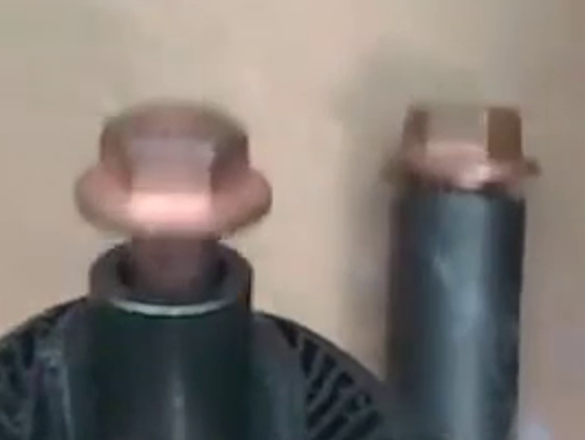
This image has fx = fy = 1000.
The depth of the point at 69,42 is 0.160m.
The copper hex-head bolt at 170,172 appears at a camera distance of 0.108m.
From the viewpoint of this photo, the point at 181,361 is 0.112m away.
